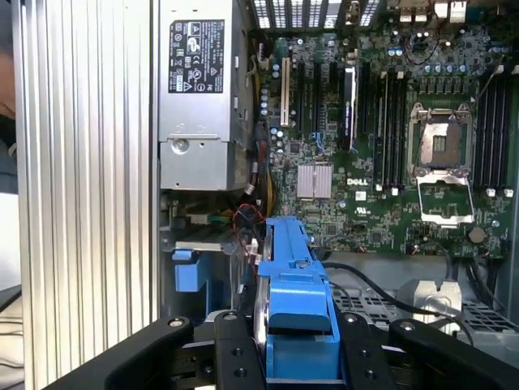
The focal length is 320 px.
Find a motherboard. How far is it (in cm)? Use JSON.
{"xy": [392, 119], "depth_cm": 41.3}
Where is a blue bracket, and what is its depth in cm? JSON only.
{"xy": [305, 353], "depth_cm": 9.8}
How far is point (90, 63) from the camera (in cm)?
47.1
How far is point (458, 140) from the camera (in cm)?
40.9
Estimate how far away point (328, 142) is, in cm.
42.5
